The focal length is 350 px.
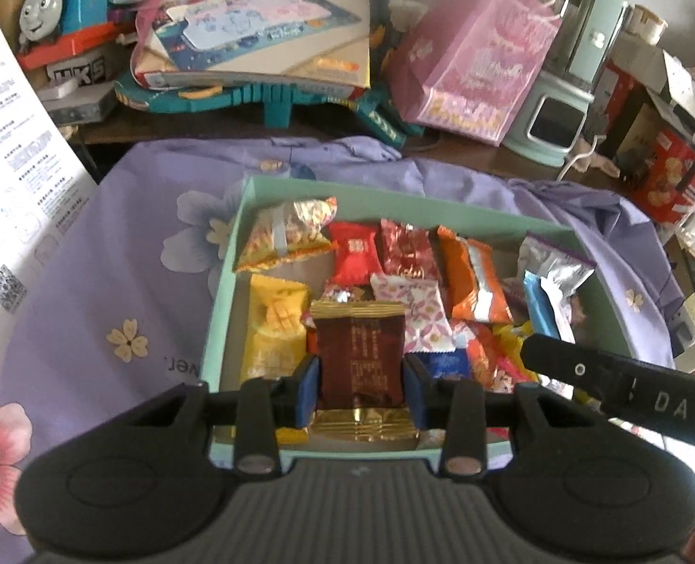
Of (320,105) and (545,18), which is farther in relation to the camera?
(320,105)

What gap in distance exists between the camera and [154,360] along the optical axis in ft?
0.781

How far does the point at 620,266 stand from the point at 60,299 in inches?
28.17

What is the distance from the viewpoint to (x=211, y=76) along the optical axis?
370 mm

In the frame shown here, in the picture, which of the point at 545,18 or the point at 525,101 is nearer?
the point at 545,18

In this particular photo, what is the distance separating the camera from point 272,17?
365mm

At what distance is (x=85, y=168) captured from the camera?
1.358 feet

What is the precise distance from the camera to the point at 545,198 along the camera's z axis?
50.0 cm

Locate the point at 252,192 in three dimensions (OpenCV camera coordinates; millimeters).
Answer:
(-88, -83, 312)

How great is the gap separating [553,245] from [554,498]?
1.238 feet

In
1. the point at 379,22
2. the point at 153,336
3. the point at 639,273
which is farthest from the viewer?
the point at 379,22

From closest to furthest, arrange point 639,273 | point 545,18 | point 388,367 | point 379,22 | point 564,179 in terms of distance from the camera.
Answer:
1. point 388,367
2. point 545,18
3. point 639,273
4. point 379,22
5. point 564,179

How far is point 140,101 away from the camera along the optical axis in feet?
1.179

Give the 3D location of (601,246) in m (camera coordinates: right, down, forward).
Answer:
(0.399, -0.054, 0.447)

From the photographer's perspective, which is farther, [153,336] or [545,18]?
[545,18]

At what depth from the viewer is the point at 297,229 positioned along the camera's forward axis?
27.1cm

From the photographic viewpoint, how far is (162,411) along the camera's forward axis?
80 mm

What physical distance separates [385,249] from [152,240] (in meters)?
0.231

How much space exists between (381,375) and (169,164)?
37.0 cm

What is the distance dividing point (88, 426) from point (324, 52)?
1.584 feet

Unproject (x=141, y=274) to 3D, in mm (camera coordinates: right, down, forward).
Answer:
(-188, -6, 281)

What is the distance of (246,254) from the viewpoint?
0.273 meters

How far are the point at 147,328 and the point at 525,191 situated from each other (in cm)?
53.2
